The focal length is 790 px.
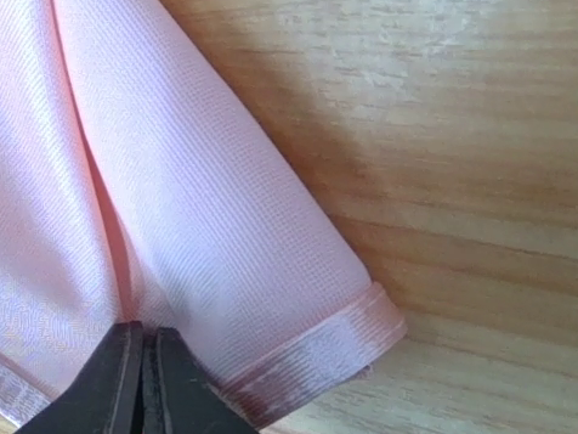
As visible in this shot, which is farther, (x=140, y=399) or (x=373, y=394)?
(x=373, y=394)

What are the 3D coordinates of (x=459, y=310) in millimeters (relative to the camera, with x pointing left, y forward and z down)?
(-24, 118, 14)

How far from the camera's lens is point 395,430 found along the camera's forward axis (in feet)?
0.442

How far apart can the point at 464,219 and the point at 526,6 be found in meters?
0.029

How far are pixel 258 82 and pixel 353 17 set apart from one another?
18 mm

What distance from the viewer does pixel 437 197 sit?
0.367 ft

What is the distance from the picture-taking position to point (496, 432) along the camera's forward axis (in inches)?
4.90

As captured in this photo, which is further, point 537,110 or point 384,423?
point 384,423

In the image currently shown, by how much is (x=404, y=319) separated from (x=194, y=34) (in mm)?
54

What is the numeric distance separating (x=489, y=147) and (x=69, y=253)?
73 mm

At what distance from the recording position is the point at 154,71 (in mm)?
118

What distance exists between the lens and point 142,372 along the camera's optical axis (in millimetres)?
120

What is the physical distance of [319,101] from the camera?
11.4cm

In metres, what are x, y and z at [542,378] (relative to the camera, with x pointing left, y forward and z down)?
(-0.035, 0.117, 0.023)

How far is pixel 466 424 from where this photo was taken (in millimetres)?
127

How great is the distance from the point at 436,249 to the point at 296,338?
0.083 ft

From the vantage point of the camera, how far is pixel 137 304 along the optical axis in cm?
13.5

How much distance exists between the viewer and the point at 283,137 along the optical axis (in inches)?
4.72

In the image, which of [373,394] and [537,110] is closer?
[537,110]

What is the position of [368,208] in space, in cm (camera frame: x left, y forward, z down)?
(-1.1, 11.8, -0.1)
